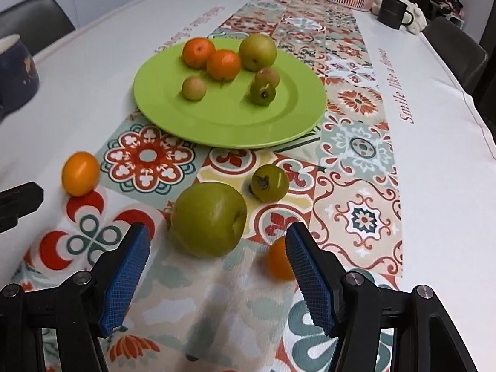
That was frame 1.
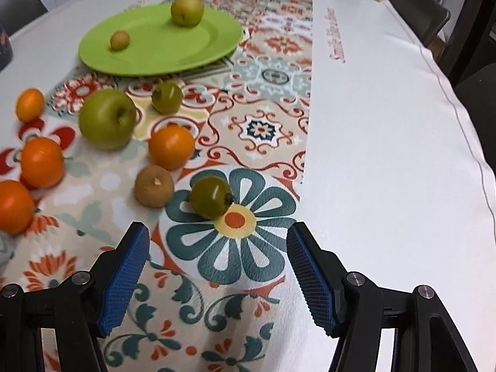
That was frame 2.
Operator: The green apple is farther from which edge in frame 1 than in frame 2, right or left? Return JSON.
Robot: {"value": "left"}
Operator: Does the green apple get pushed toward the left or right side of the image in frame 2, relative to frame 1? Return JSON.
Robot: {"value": "left"}
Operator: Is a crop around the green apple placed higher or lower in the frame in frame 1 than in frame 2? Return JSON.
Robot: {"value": "lower"}
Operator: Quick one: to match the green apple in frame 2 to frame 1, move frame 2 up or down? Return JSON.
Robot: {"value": "down"}
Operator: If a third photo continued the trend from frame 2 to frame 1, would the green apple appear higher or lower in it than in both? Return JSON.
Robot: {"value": "lower"}
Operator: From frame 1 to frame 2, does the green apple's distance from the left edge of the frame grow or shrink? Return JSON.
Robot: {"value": "shrink"}
